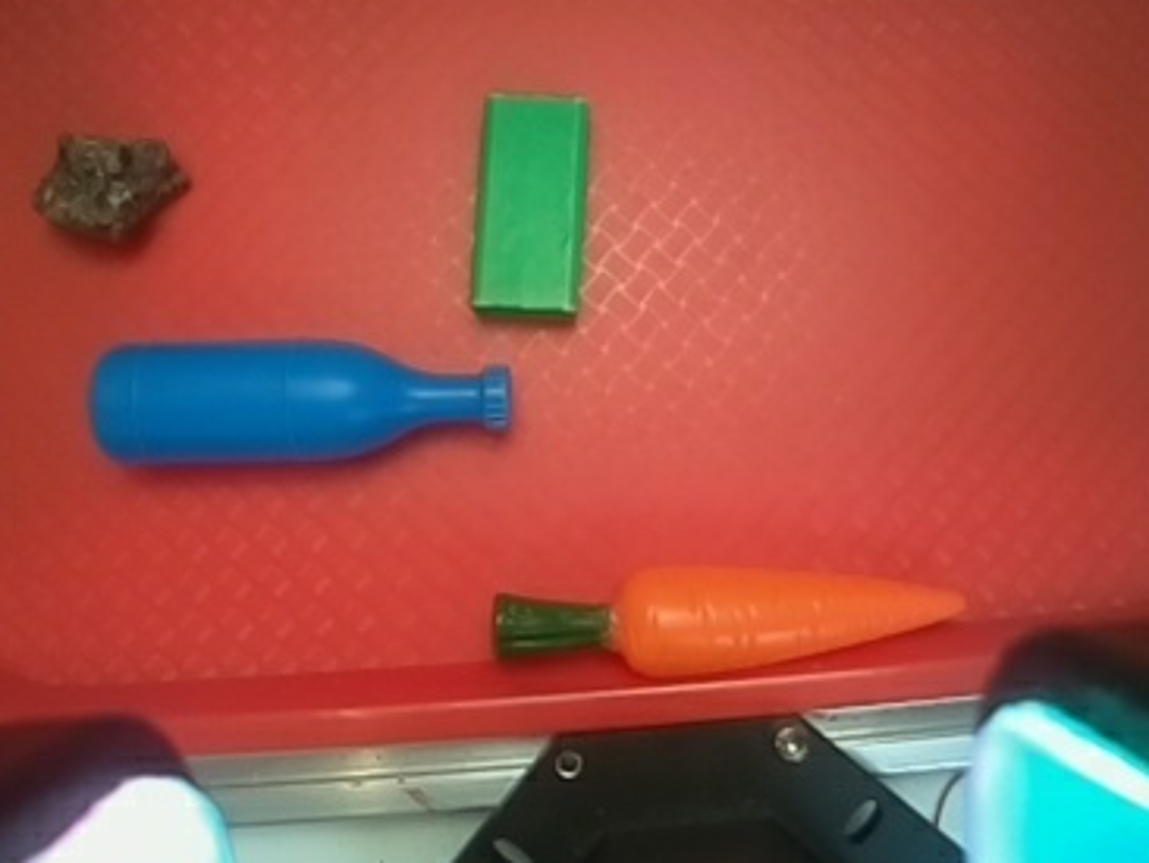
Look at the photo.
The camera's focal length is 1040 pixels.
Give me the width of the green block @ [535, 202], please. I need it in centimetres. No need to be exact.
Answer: 3 centimetres
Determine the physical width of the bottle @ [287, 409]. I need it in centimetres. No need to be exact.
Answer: 3 centimetres
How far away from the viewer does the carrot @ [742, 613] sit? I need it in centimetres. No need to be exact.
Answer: 27 centimetres
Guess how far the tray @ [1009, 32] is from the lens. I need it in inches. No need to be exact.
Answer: 12 inches
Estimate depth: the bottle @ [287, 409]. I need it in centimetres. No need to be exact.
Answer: 26 centimetres
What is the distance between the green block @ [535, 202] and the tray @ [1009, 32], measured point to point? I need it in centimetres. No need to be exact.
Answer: 15 centimetres
